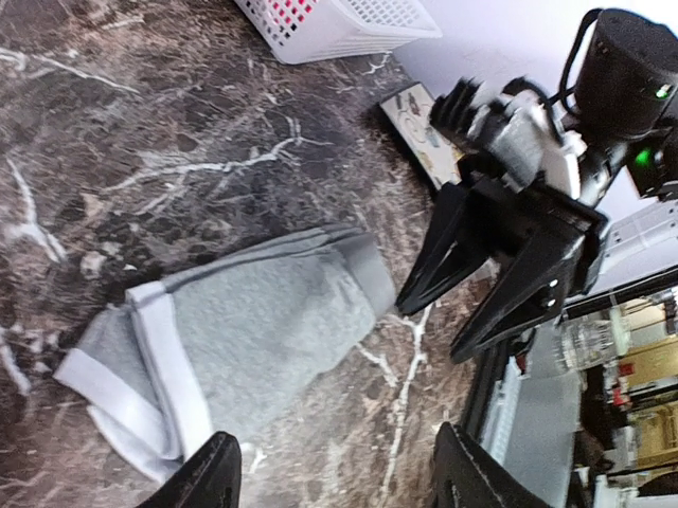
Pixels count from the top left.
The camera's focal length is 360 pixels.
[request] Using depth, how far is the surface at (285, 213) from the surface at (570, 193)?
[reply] 20.2 centimetres
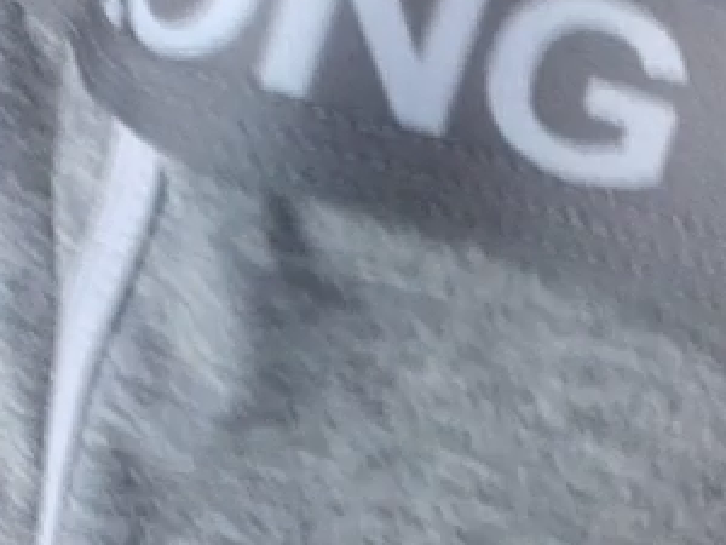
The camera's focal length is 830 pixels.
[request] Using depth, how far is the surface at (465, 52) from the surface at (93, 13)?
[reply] 5.5 centimetres
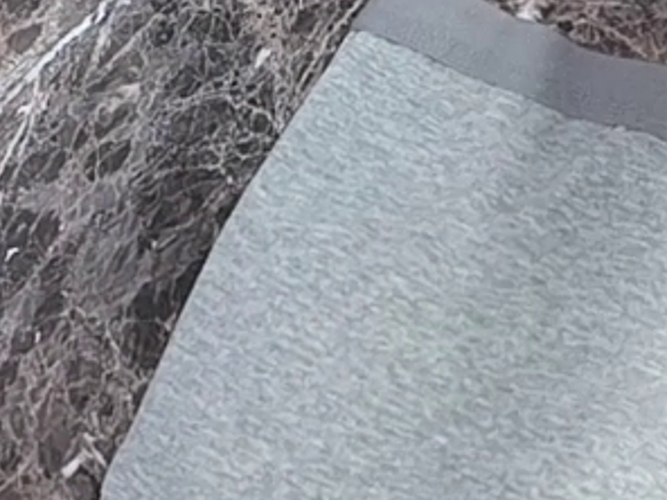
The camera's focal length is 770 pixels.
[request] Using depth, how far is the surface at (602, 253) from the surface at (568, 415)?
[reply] 5.2 centimetres
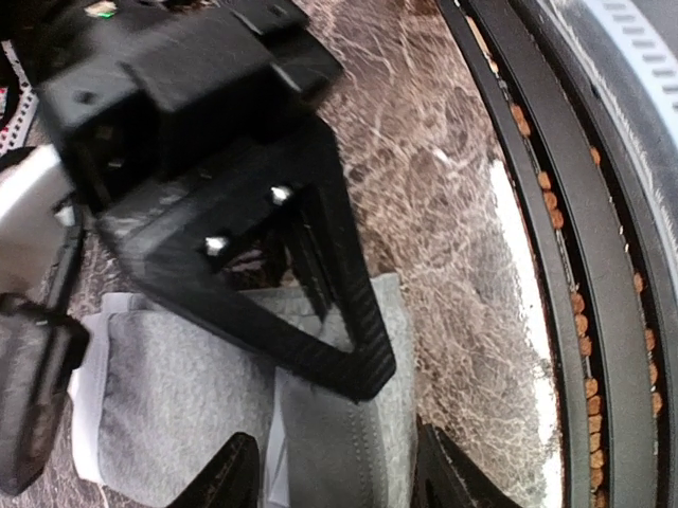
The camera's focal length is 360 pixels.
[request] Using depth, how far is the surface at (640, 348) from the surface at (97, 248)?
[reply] 28.2 centimetres
